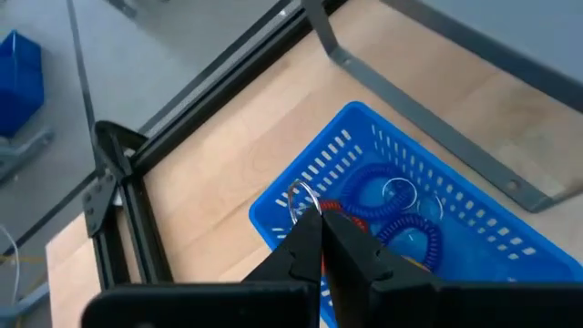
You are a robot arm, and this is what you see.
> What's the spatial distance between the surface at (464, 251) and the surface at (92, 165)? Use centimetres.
216.9 cm
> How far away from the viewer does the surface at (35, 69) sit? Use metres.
2.421 m
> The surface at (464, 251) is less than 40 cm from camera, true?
yep
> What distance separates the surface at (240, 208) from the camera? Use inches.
11.1 in
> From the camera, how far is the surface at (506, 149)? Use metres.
0.201 m
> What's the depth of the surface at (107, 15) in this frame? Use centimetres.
234.3 cm
